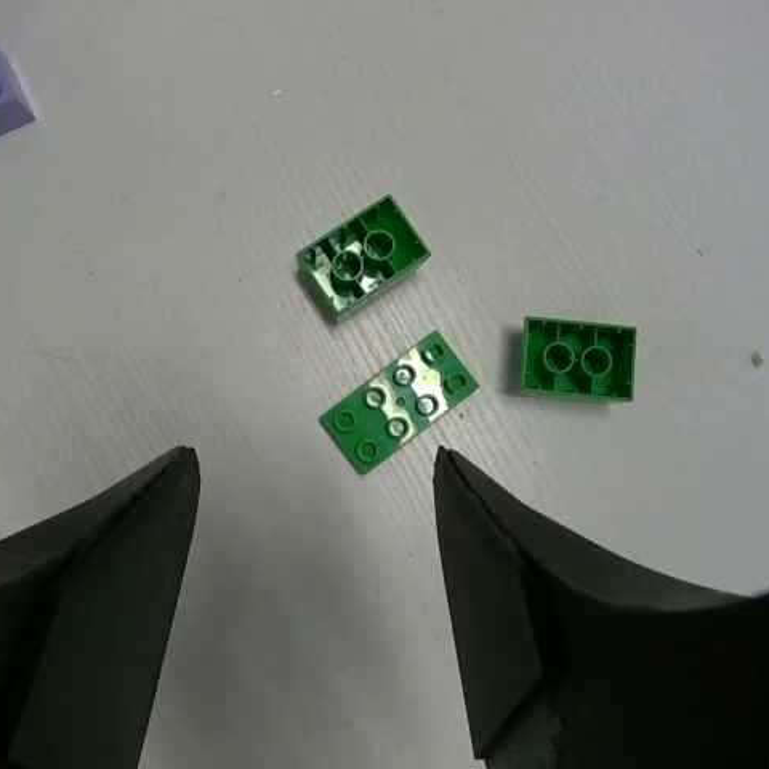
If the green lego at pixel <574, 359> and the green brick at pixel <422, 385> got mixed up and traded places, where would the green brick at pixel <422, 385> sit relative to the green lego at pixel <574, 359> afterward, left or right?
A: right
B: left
A: right
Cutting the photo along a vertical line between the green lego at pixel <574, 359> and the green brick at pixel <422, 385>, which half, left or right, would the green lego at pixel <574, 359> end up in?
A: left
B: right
B: right
